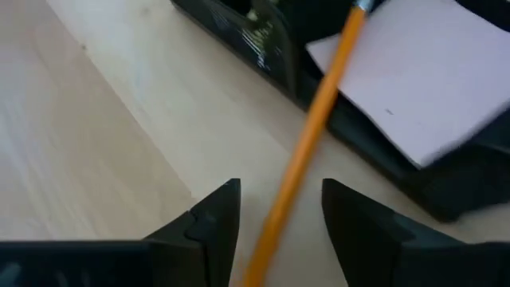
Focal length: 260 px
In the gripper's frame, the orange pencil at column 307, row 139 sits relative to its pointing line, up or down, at 0.7in up.
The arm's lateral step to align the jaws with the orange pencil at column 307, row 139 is 0.4in to the right.
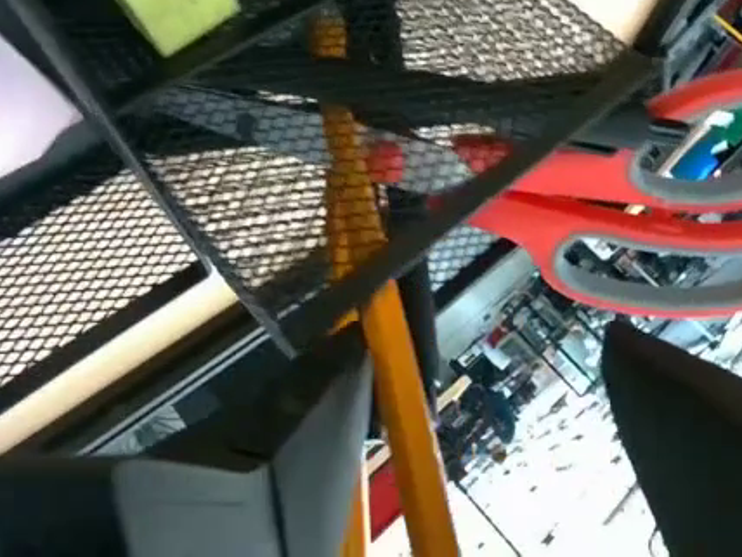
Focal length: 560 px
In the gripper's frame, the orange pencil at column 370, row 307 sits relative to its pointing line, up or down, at 0.3in up.
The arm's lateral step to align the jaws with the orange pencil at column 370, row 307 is 0.9in to the left.
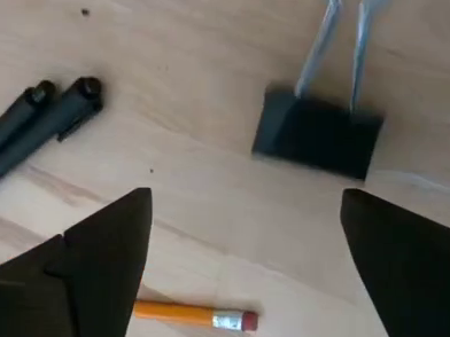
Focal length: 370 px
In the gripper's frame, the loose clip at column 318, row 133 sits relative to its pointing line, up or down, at 0.8in up.
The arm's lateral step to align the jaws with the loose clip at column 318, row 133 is 0.8in to the right.
